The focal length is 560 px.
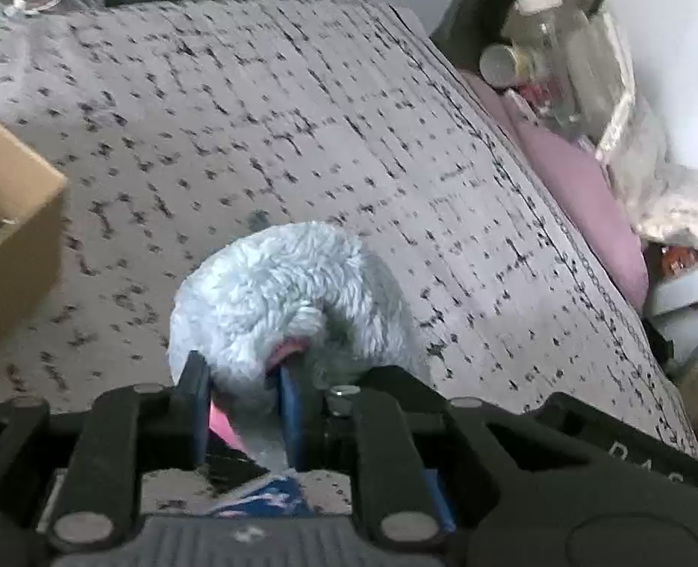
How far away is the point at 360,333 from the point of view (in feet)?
0.483

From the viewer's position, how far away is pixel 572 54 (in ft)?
2.281

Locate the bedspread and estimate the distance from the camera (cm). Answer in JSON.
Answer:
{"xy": [254, 123], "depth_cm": 40.4}

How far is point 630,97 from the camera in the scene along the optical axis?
61.7 cm

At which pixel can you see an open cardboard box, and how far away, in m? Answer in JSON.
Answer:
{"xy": [7, 153], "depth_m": 0.201}

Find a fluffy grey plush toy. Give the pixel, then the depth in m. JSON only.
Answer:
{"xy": [284, 295], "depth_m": 0.140}

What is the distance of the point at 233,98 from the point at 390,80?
0.576 feet

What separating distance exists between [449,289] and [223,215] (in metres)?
0.177

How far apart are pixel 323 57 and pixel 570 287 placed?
315 mm

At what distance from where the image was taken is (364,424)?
0.091 metres

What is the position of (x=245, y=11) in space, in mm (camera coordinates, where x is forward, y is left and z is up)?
(457, 88, 247)

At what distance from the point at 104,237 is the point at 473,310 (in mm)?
272

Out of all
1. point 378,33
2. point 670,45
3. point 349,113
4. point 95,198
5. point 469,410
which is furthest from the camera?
point 670,45

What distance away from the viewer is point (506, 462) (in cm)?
7.9

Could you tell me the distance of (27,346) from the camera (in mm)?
248

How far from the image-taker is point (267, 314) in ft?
0.448

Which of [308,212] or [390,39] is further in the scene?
[390,39]

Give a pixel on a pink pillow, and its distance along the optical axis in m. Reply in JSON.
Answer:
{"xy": [582, 198], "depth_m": 0.610}

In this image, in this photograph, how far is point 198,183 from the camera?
1.146ft

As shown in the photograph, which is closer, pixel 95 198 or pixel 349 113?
pixel 95 198

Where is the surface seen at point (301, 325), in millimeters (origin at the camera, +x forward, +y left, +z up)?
(136, 11, -10)
